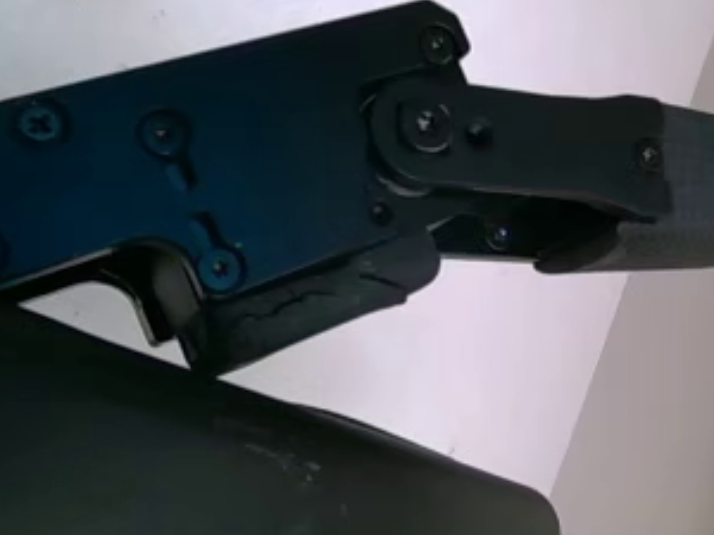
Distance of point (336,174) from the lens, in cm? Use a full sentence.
The z-distance from the camera to point (336,174) is 8.6 cm.
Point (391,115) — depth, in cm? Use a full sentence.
Seen from the camera, point (391,115) lies at a depth of 8.7 cm.
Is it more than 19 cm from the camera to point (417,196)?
nope
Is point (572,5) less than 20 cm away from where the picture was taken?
nope
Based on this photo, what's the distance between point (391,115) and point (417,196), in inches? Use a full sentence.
The distance of point (391,115) from point (417,196) is about 0.3 in.
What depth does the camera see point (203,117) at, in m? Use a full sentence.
The camera sees point (203,117) at a depth of 0.082 m.
